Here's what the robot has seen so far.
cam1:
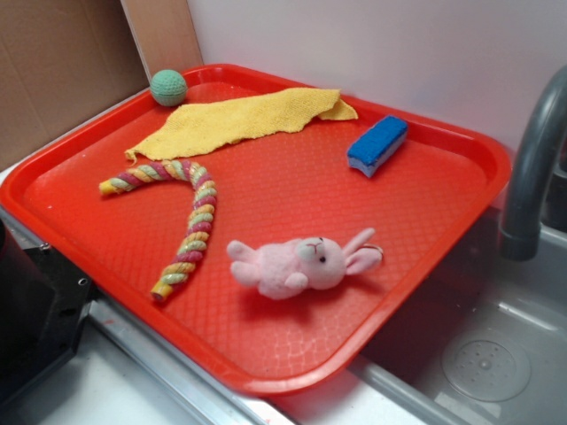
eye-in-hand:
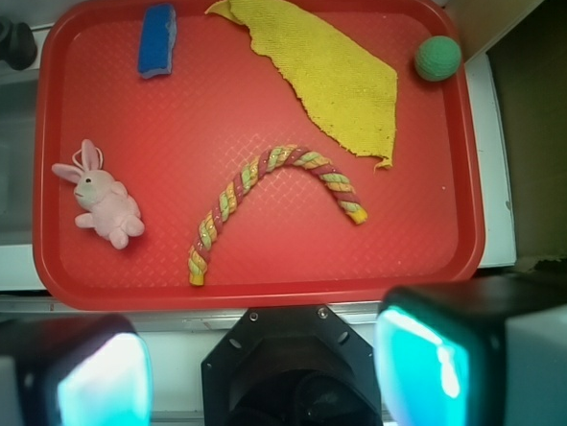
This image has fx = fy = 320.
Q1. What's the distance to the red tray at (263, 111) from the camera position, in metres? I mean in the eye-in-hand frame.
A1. 0.295

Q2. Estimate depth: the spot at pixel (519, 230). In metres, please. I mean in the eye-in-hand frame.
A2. 0.298

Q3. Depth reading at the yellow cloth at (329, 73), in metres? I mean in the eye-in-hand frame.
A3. 0.297

